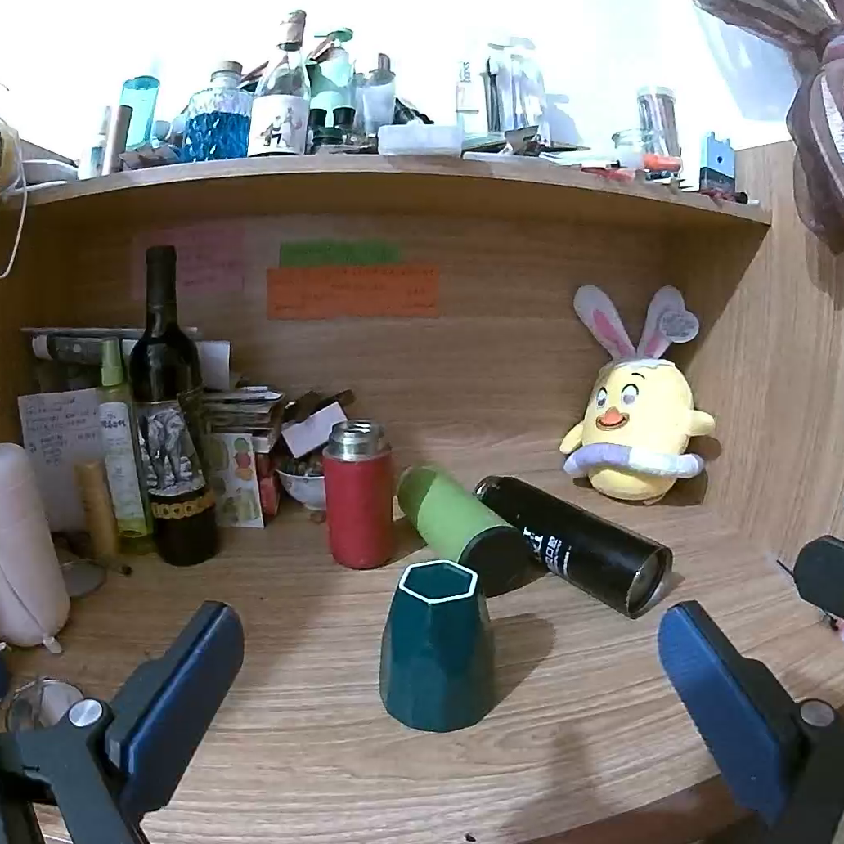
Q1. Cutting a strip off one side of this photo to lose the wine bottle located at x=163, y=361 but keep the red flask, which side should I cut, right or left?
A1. left

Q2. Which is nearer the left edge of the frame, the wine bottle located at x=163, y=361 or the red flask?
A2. the wine bottle

